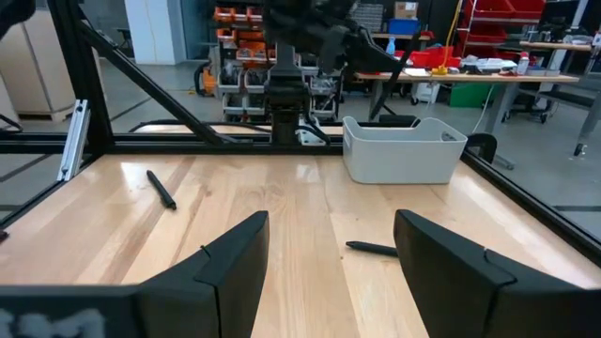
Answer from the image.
<question>am i left of the black pen near 165,197
A) No
B) Yes</question>
<answer>A</answer>
<question>How much approach distance remains between the fingertips and the black pen near 165,197?
A) 12.1 inches
B) 20.8 inches
C) 61.1 inches
D) 35.7 inches</question>
<answer>A</answer>
